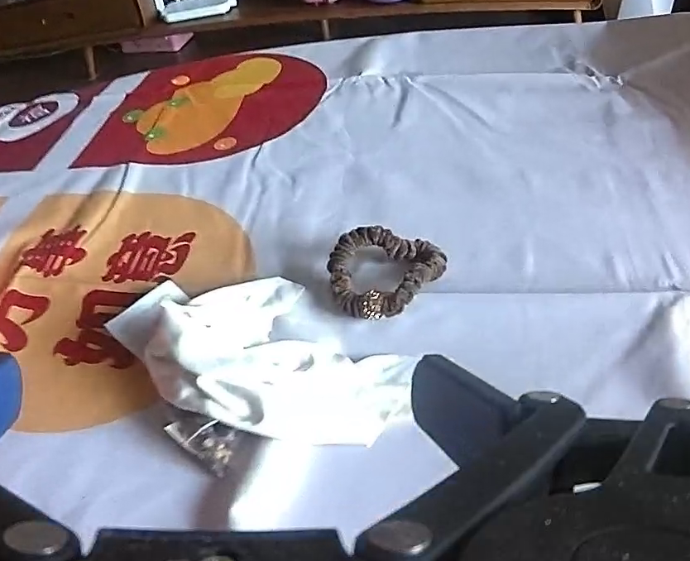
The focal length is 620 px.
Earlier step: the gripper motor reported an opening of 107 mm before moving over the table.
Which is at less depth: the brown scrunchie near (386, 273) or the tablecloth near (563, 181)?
the brown scrunchie
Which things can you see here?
A brown scrunchie, a crumpled white item, a printed tablecloth, a black gripper and wooden furniture.
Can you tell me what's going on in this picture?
A black gripper is over a table covered with a printed white cloth, where a scrunchie and a crumpled white item are lying.
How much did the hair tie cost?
I can't tell its price from the photo.
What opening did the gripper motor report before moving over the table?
It reported an opening of 107 mm.
